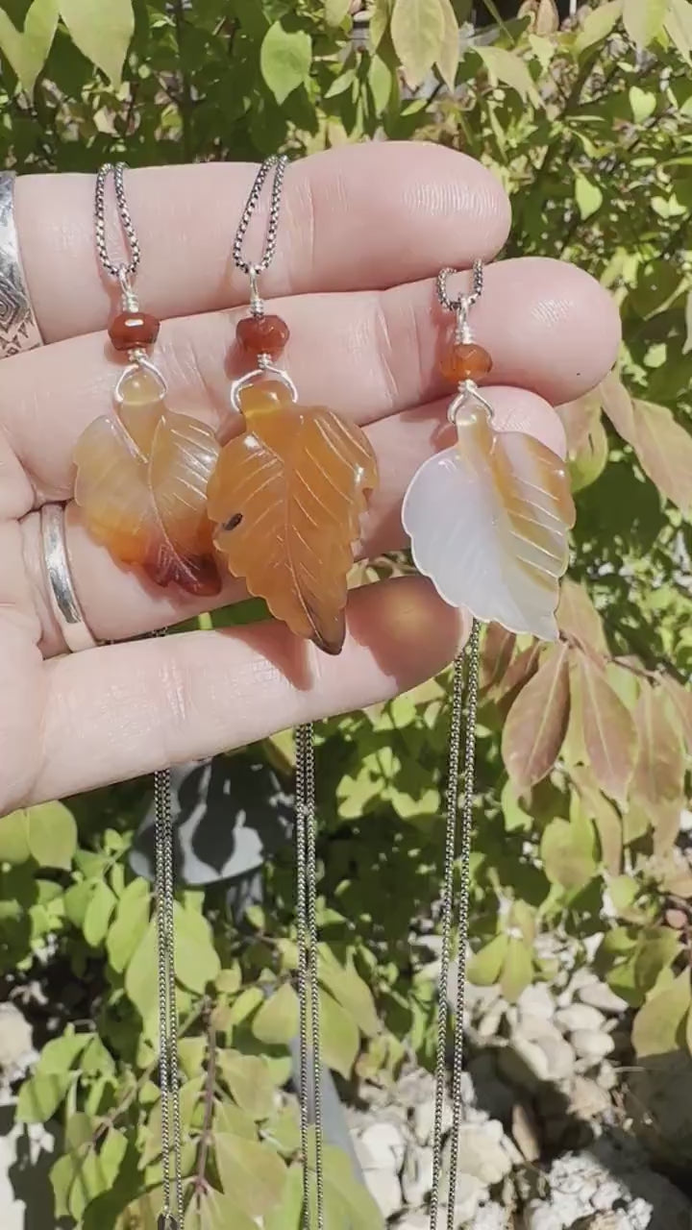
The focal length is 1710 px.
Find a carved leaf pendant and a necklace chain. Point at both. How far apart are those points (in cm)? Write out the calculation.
Carved leaf pendant: pixel (292, 508), depth: about 20.2 cm
Necklace chain: pixel (272, 218), depth: about 21.0 cm
Difference across the image: about 3.6 cm
Depth difference = 21.0 - 20.2 = 0.8 cm
Distance = sqrt(difference across the image^2 + depth difference^2) = sqrt(3.6^2 + 0.8^2) = 3.7 cm
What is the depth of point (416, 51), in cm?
20.5
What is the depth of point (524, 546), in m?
0.202
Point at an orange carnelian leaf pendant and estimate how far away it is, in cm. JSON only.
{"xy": [148, 456], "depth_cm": 21.0}
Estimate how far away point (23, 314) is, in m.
0.222
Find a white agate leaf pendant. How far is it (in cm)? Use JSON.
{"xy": [493, 523], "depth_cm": 20.2}
